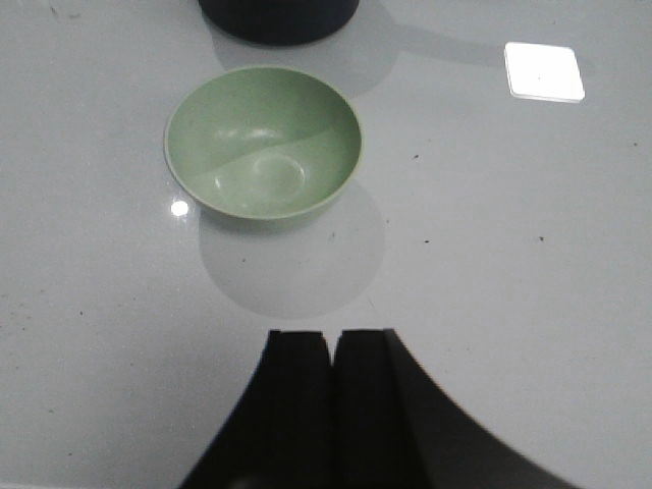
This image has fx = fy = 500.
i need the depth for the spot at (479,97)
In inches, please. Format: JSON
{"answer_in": 17.9}
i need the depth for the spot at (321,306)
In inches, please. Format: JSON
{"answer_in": 13.6}
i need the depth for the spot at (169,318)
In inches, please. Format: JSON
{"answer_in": 13.1}
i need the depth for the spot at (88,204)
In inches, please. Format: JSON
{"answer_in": 14.7}
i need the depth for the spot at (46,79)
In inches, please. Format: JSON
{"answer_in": 17.0}
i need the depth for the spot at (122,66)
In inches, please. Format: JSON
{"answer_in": 17.6}
